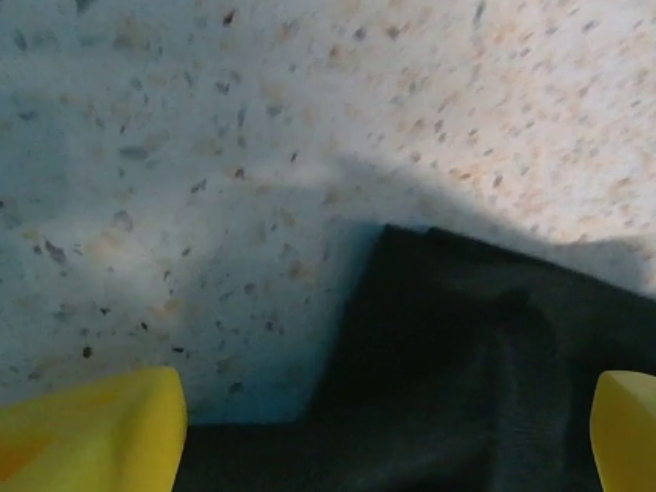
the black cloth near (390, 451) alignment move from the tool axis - Right by 0.1 centimeters and down by 1.6 centimeters
